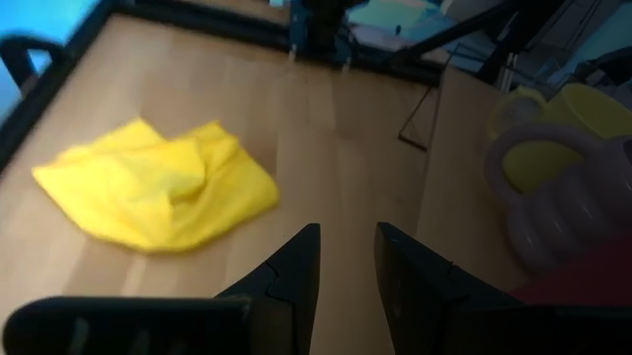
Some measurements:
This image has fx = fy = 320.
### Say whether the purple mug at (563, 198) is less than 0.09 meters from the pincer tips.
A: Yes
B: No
B

